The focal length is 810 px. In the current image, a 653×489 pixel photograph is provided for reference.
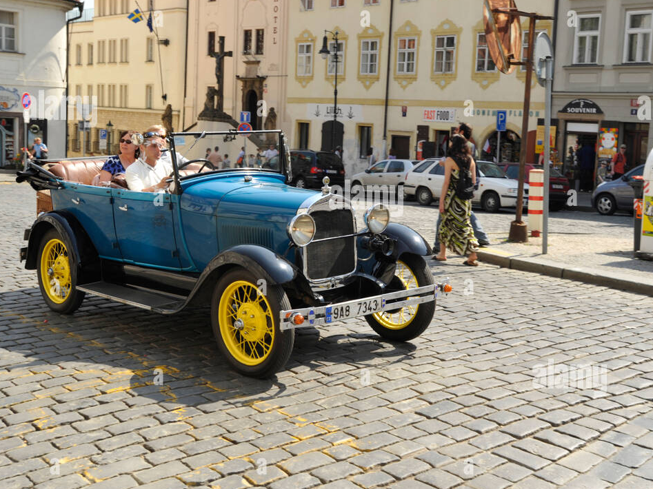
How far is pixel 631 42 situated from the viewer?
28660 millimetres

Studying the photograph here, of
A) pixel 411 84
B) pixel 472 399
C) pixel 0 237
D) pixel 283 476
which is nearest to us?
pixel 283 476

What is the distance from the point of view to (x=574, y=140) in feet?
100

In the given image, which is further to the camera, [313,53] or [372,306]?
[313,53]

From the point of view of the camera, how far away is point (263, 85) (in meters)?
46.4

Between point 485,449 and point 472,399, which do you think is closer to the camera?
point 485,449

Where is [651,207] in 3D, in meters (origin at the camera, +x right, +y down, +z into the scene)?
(4.77, -0.54, 11.70)

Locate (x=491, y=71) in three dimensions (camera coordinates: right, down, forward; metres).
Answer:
(6.88, -7.18, 33.40)

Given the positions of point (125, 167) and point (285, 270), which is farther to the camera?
point (125, 167)

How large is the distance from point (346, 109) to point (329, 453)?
36.8 metres

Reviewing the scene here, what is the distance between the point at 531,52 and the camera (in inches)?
587

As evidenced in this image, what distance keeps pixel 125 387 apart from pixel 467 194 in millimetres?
6784

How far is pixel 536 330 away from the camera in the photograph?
7.67 meters

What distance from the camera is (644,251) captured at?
11.9 metres

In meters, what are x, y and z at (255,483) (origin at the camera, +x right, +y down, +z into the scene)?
(-0.36, 1.22, 4.21)

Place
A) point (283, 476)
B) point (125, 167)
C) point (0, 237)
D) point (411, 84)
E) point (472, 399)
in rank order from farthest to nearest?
1. point (411, 84)
2. point (0, 237)
3. point (125, 167)
4. point (472, 399)
5. point (283, 476)

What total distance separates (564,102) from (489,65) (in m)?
4.18

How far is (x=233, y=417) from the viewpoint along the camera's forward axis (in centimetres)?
518

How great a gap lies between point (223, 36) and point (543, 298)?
43186mm

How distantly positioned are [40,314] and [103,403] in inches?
115

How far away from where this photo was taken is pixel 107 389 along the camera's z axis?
18.7 ft

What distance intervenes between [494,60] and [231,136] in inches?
301

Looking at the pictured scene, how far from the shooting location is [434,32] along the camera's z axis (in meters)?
35.9
